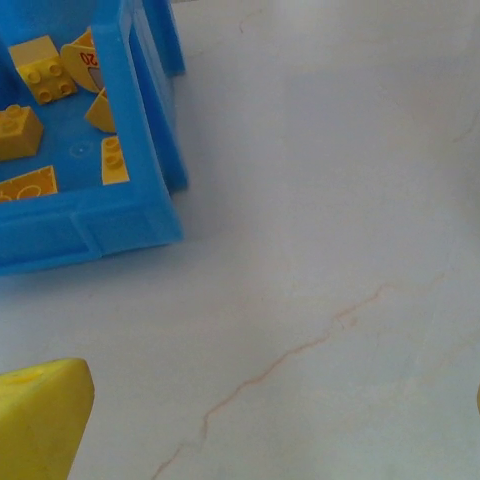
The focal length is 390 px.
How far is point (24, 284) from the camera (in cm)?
21.3
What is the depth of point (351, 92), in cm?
29.8
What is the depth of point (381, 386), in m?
0.17
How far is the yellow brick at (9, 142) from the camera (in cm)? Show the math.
Real span ≈ 3.5 cm
Endpoints: (4, 111), (12, 159)
Span in the image = sqrt((12 - 4)^2 + (159 - 111)^2) = 49 px
Depth = focal length * real span / span in the image = 390 * 3.5 / 49 = 27.9 cm
